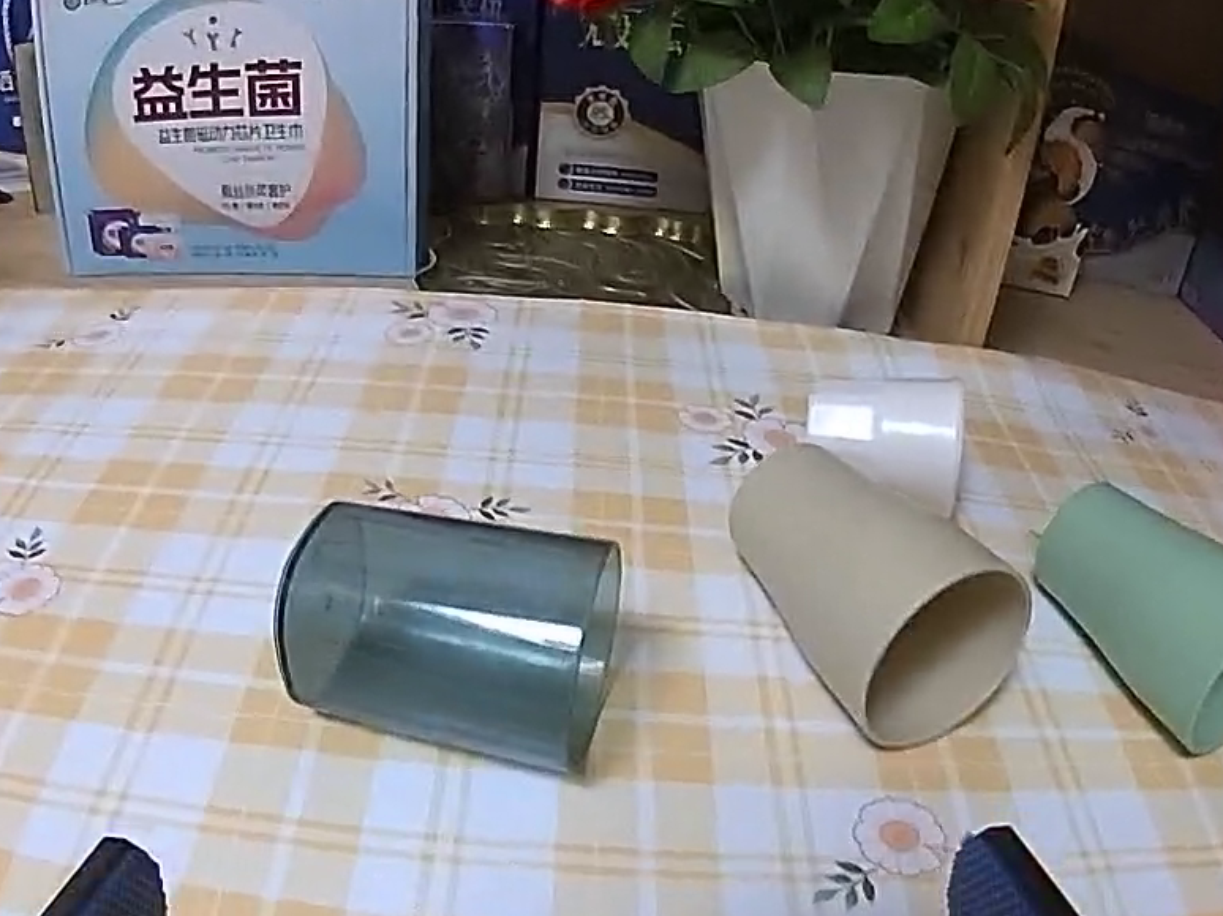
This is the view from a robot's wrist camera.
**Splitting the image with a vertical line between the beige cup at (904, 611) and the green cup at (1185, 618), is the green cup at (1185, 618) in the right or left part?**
Right.

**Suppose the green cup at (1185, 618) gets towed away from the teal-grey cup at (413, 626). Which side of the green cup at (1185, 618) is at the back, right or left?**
Left.

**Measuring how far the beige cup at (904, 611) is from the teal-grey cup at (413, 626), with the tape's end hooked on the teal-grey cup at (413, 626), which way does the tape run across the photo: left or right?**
Right.

